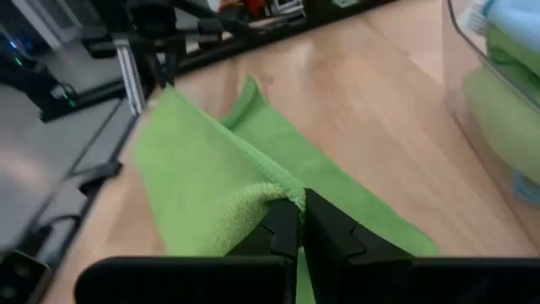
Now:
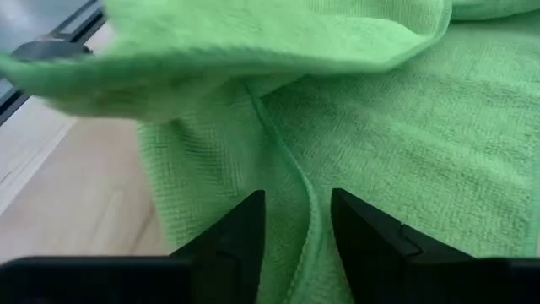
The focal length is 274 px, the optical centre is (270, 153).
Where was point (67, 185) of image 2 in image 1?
[129, 219]
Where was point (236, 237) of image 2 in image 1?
on the gripper
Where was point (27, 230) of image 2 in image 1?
[118, 240]
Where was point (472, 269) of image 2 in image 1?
on the gripper
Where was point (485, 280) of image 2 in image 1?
on the gripper
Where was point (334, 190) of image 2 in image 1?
on the gripper
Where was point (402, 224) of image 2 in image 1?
on the gripper
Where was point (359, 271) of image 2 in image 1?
on the gripper
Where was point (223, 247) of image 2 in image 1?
on the gripper
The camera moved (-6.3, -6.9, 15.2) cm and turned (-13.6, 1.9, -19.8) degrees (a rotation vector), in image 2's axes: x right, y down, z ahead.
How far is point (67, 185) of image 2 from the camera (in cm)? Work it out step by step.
Match in image 1: (129, 219)
Lens distortion: small
Without the rotation = (129, 219) rotated by (13.6, -1.9, 19.8) degrees = (115, 101)
Disparity in y = 101 - 185 = -84 px
Pixels from centre = 101 - 153 = -52 px
Depth = (focal length × move down - pixels from centre × move ahead) / disparity = (274 × (-6.9) - (-52) × 15.2) / (-84) = (-1890.6 - (-790.4)) / (-84) = -1100.2 / (-84) = 13.1 cm
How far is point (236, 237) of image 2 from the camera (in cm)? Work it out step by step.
Match in image 1: it moves with the camera, so can't triangulate
Depth by eye ≈ 6.7 cm
